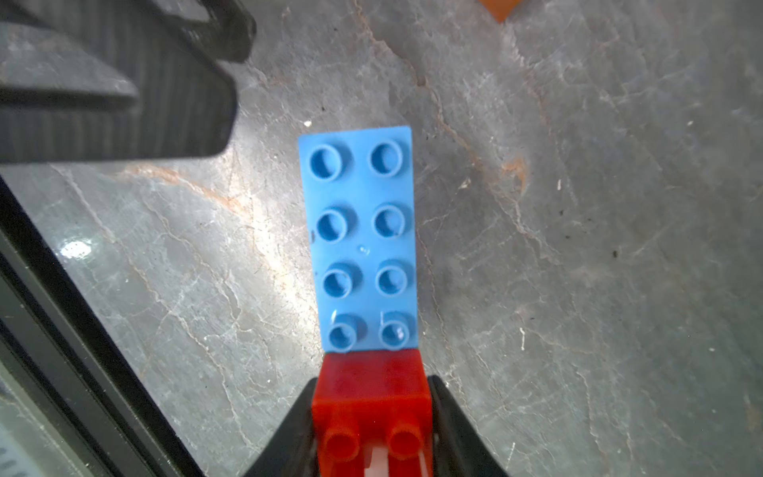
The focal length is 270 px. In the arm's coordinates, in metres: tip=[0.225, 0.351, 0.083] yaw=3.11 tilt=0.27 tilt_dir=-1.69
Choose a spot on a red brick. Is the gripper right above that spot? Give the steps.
Red brick: pixel (370, 388)
Spot straight below the gripper: (375, 390)
Offset right in the picture: about -0.002 m
Offset up in the picture: about 0.016 m
Picture right, in the arm's axes = (cos(yaw), sin(yaw)) = (cos(3.11), sin(3.11)) = (-1.000, 0.032)
Picture up, in the arm's axes = (-sin(yaw), cos(yaw)) = (-0.032, -1.000)
Move = offset right * picture right + offset up * picture up = -0.002 * (-1.000, 0.032) + 0.016 * (-0.032, -1.000) = (0.001, -0.016) m
New position = tip + move = (0.225, 0.351) + (0.001, -0.016) = (0.226, 0.335) m
Length of the move = sqrt(0.001^2 + (-0.016)^2) = 0.016 m
Lined up (within 0.02 m)? 0.016 < 0.02, so yes
